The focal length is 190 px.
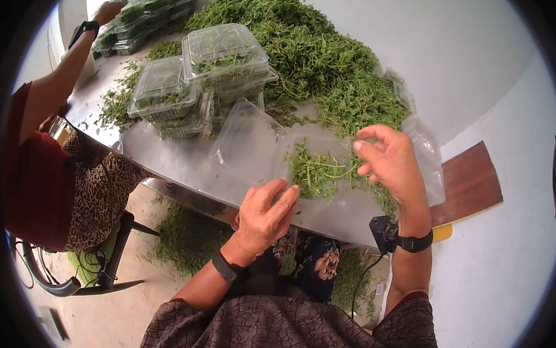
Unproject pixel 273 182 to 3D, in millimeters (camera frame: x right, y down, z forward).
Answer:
(-7, 12, 261)

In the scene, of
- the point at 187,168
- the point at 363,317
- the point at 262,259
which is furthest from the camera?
the point at 363,317

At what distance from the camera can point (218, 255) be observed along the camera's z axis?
0.284 meters

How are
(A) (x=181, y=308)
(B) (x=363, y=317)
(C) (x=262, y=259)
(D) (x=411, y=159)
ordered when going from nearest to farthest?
1. (D) (x=411, y=159)
2. (A) (x=181, y=308)
3. (C) (x=262, y=259)
4. (B) (x=363, y=317)

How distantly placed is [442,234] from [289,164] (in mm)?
920

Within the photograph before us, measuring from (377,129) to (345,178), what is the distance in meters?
0.160

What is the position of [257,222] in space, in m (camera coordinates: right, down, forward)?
(-0.029, 0.068, 0.254)

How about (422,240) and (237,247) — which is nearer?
(422,240)

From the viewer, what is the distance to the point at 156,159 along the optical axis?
0.285 meters

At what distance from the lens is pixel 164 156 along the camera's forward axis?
29.3 cm

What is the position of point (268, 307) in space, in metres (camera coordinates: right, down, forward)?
(-0.020, 0.234, 0.267)

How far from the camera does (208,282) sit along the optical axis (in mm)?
256

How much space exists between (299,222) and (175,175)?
0.230 metres

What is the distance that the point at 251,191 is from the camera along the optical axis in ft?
0.923

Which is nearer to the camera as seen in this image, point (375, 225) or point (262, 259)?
point (375, 225)

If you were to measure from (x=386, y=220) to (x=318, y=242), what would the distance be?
274mm

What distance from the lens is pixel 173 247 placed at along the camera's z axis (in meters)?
0.786

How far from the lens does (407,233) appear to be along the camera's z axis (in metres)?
0.200

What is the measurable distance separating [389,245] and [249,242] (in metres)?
0.216

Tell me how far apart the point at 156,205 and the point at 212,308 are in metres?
0.874

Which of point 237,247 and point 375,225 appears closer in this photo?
point 375,225

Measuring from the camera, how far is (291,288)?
1.311ft

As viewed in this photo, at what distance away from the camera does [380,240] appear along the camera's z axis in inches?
9.35
